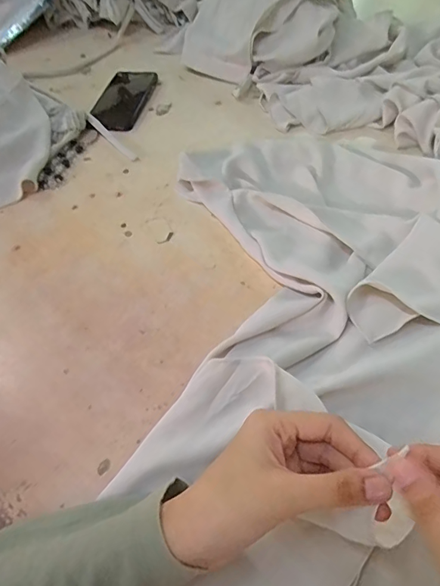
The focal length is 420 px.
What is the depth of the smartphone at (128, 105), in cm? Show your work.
Edges: (148, 71), (109, 131)
True span across the view ≈ 11.5 cm
Span in pixels = √((148 − 109)² + (131 − 71)²) = 72 px
Distance from the camera = focal length × true span ÷ span in pixels = 420 × 11.5 ÷ 72 = 67.1 cm
